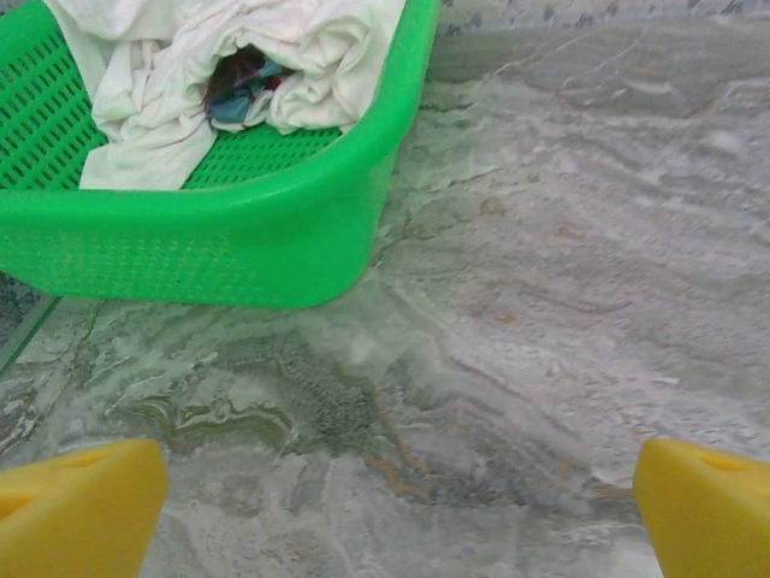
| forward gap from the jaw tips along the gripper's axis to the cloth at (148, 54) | 11.9 inches |
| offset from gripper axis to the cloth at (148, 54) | Left 7.0 inches / up 3.1 inches |
